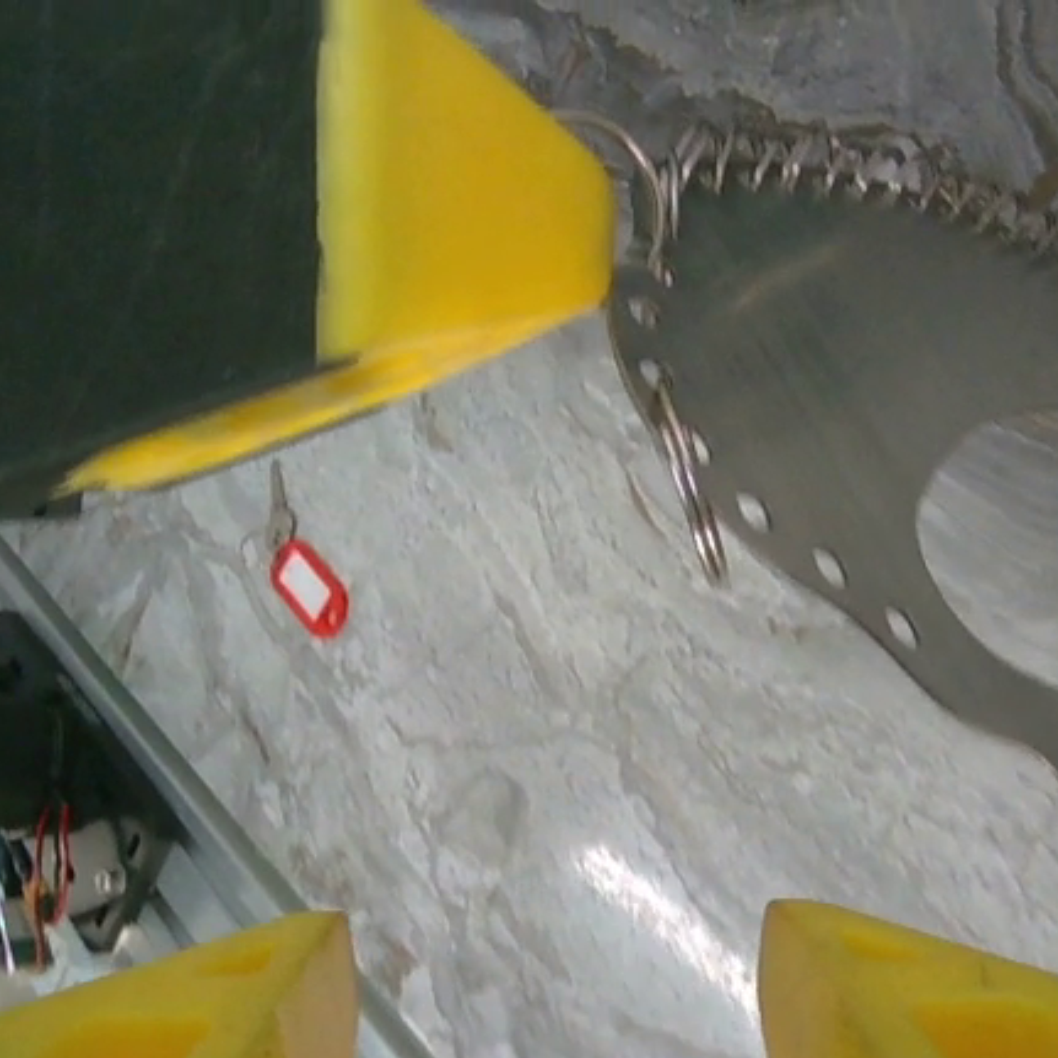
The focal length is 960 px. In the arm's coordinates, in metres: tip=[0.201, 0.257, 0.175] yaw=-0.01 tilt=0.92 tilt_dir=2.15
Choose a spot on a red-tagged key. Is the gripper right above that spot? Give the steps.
Red-tagged key: pixel (308, 587)
Where the gripper would land: (967, 896)
Offset right in the picture ≈ -0.225 m
Offset up in the picture ≈ 0.114 m
Picture right, in the arm's axes = (cos(yaw), sin(yaw)) = (cos(-0.01), sin(-0.01)) = (1.000, -0.010)
Picture up, in the arm's axes = (-sin(yaw), cos(yaw)) = (0.010, 1.000)
Move = offset right * picture right + offset up * picture up = -0.225 * (1.000, -0.010) + 0.114 * (0.010, 1.000) = (-0.224, 0.116) m
New position = tip + move = (0.201, 0.257) + (-0.224, 0.116) = (-0.023, 0.373) m
Length of the move = sqrt((-0.224)^2 + 0.116^2) = 0.252 m
Lined up (within 0.02 m)? 0.252 >= 0.02, so no
